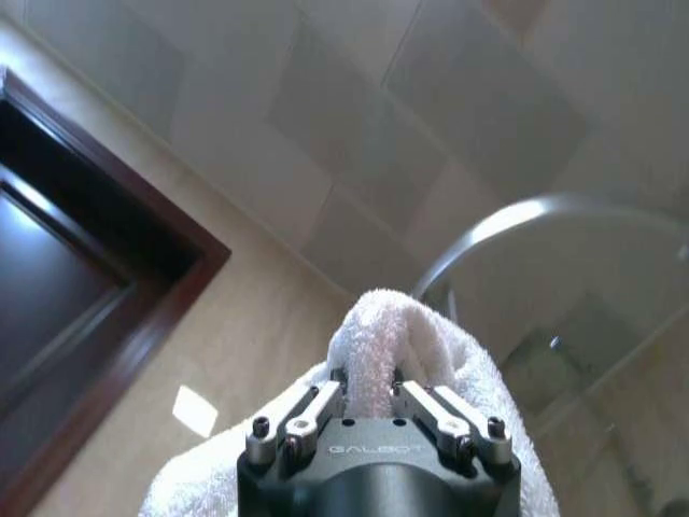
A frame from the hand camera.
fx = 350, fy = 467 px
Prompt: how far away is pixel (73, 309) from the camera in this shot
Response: 95.7 cm

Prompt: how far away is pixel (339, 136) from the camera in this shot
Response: 123.2 cm

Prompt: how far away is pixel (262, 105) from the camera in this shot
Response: 124.7 cm

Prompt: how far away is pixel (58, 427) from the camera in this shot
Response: 69.4 cm

